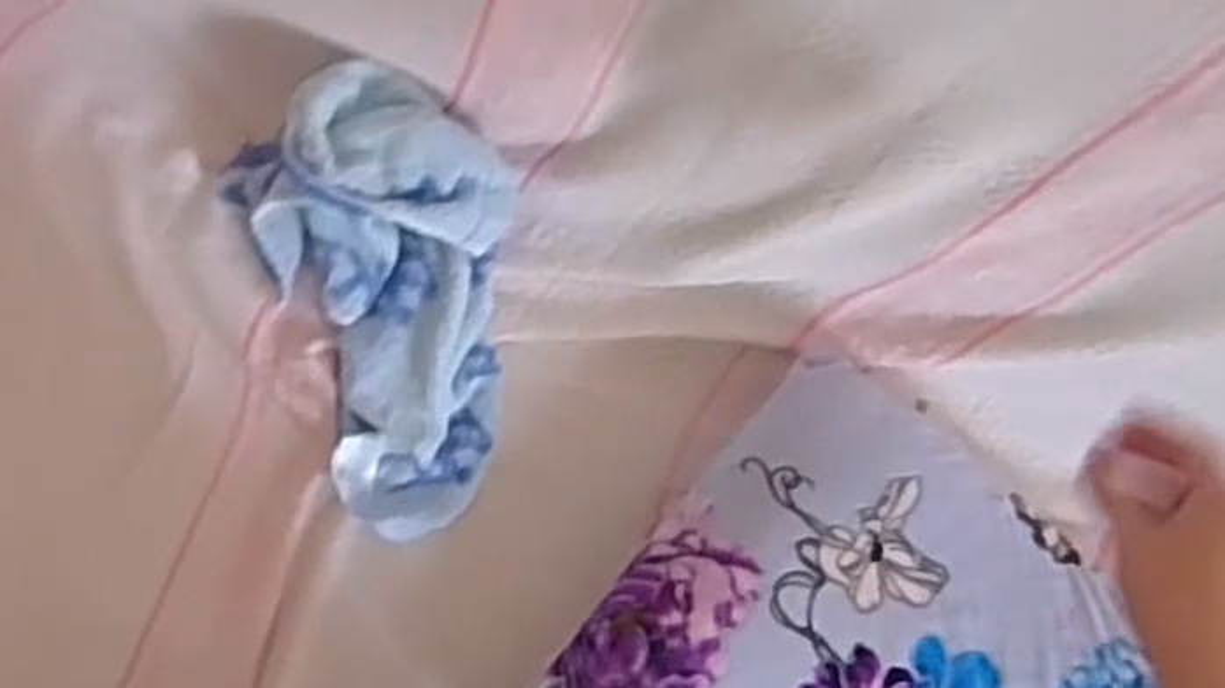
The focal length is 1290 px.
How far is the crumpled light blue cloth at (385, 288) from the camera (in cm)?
83.7
